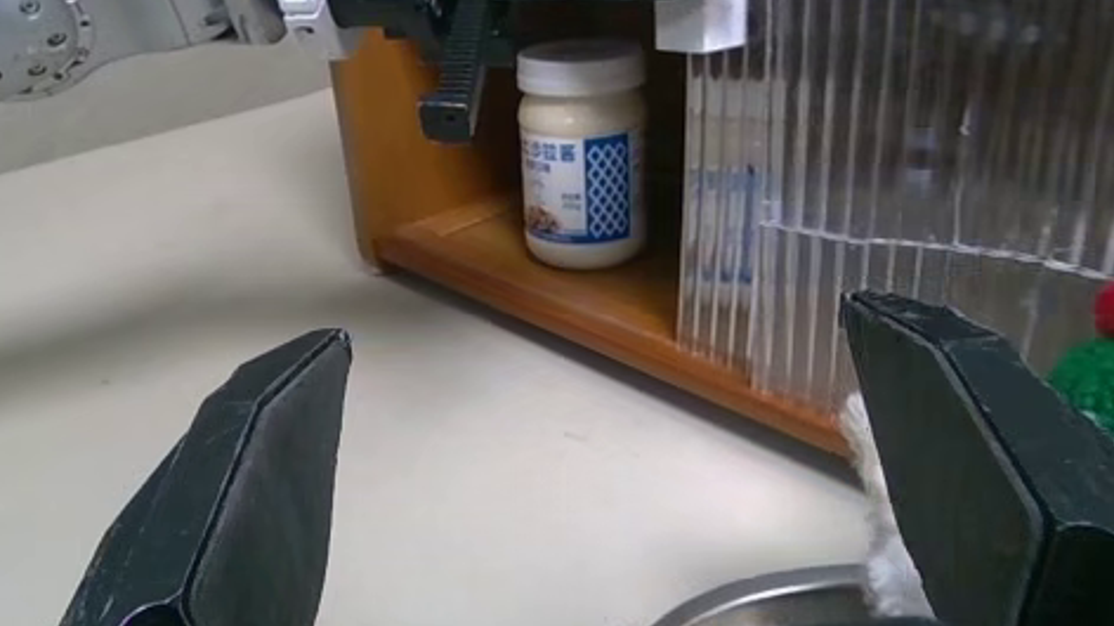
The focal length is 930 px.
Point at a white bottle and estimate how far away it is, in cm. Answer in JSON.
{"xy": [581, 112], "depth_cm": 37.5}
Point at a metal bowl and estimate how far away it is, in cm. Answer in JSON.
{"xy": [808, 596], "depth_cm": 23.5}
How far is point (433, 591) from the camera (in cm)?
24.5
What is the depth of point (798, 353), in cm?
28.7
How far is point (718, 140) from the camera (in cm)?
28.8
